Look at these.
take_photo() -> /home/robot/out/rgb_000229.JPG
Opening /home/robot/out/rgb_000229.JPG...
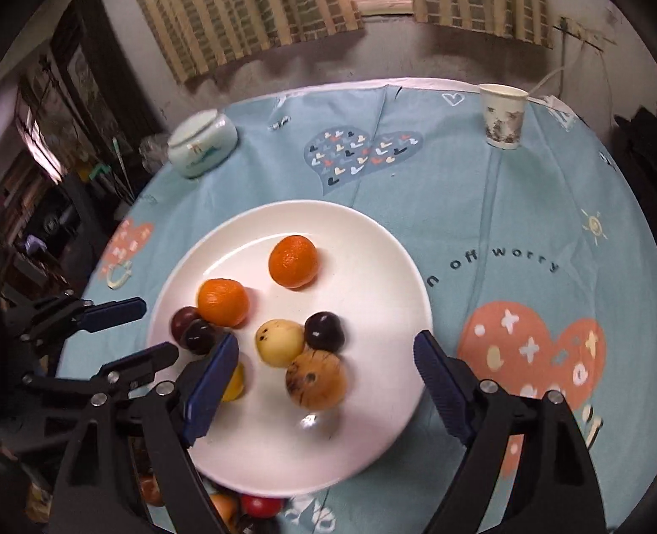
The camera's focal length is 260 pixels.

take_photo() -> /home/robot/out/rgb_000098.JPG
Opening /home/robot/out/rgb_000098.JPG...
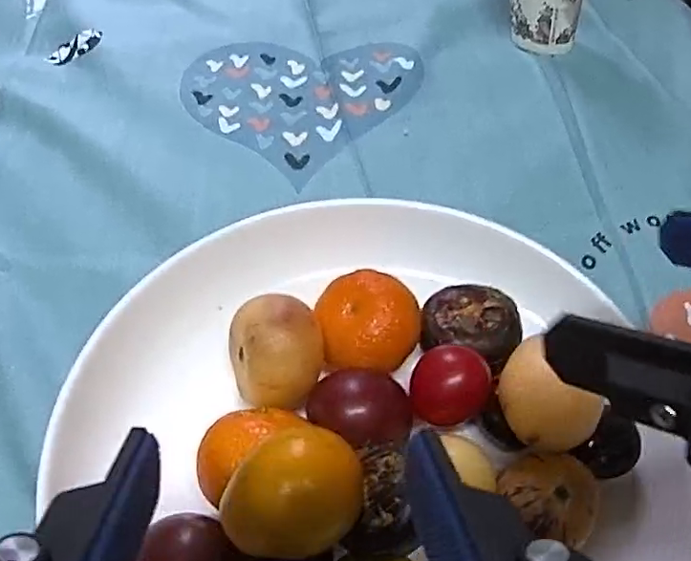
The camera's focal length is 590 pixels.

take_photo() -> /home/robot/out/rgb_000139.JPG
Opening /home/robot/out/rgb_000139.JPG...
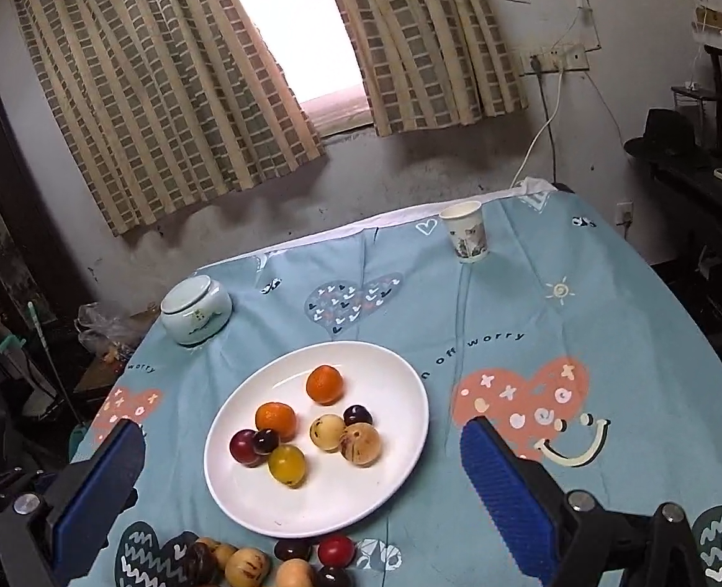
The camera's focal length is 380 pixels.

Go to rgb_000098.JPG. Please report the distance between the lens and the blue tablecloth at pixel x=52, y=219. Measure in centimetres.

29.4

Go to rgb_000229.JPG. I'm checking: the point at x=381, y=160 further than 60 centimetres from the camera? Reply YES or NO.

NO

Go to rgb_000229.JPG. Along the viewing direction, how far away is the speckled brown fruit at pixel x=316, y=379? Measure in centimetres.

15.0

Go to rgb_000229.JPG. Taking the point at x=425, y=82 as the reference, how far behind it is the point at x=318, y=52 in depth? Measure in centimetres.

34.8

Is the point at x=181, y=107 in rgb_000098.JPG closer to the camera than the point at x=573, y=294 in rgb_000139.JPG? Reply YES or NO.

YES

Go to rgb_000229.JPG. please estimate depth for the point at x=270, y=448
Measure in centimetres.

15.9

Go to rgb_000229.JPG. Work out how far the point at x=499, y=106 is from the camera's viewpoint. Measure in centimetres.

22.2

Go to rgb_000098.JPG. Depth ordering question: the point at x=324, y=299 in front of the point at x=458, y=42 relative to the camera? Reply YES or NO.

YES

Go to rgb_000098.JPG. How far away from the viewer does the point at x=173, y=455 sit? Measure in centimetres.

21.9

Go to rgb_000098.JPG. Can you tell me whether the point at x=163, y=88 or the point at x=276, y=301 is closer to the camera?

point at x=276, y=301

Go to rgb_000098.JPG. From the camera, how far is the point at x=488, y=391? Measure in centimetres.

21.2

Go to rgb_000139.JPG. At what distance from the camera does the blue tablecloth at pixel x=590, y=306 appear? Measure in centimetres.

42.3

